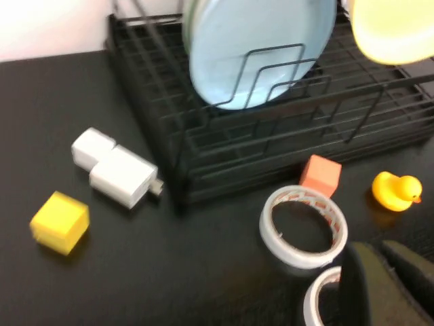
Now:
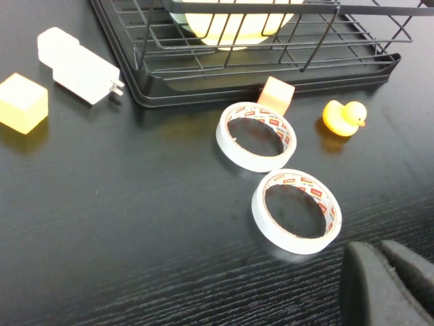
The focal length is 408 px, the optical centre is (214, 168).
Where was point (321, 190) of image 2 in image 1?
hidden
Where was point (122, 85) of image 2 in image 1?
[160, 184]
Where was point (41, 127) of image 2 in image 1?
[82, 243]
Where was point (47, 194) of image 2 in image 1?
out of view
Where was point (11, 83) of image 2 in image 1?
[51, 208]
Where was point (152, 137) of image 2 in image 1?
[194, 239]
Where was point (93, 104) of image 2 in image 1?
[131, 208]
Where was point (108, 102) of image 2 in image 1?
[147, 202]
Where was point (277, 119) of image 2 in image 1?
[324, 203]
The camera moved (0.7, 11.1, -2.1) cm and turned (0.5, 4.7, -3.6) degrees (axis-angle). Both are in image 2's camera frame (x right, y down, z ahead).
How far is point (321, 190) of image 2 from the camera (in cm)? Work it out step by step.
Match in image 1: hidden, so can't triangulate
Estimated depth: about 44.9 cm
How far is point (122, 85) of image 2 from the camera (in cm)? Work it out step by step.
Match in image 1: (160, 184)
Lens distortion: small
With the camera's turn undone = (160, 184) rotated by (-0.5, -4.7, 3.6) degrees = (124, 183)
Disparity in y = 183 - 85 = 98 px
Pixels from centre = 183 - 168 = 15 px
Depth = (focal length * move down - pixels from centre * move ahead) / disparity = (408 * 11.1 - 15 * (-2.1)) / 98 = (4528.8 - (-31.5)) / 98 = 4560.3 / 98 = 46.5 cm
